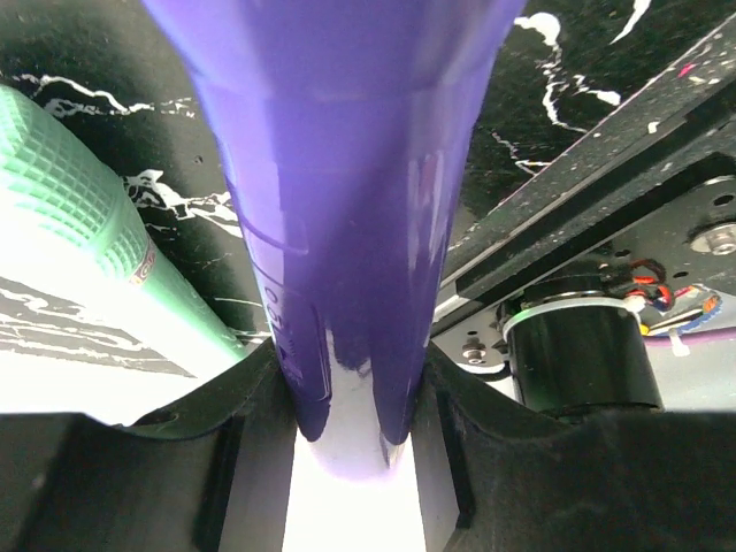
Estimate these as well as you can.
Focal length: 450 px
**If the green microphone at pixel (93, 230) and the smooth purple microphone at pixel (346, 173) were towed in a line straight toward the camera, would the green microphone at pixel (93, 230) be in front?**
No

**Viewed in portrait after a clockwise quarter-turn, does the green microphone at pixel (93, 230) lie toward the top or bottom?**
Top

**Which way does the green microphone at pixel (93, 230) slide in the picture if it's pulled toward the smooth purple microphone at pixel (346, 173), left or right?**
Right

